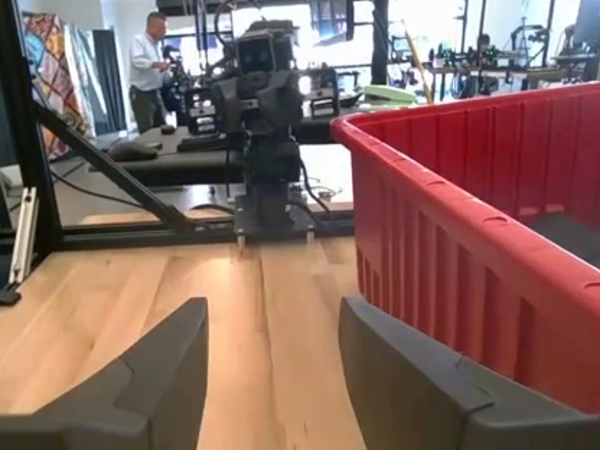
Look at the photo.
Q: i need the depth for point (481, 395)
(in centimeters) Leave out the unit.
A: 6.6
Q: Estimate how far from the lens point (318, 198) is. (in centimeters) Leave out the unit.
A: 82.0
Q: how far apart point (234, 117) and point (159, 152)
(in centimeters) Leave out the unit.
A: 64.3
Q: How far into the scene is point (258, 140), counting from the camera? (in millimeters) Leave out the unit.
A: 693
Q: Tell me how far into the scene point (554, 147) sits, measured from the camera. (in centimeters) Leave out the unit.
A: 59.5
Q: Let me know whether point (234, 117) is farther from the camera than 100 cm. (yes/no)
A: No.
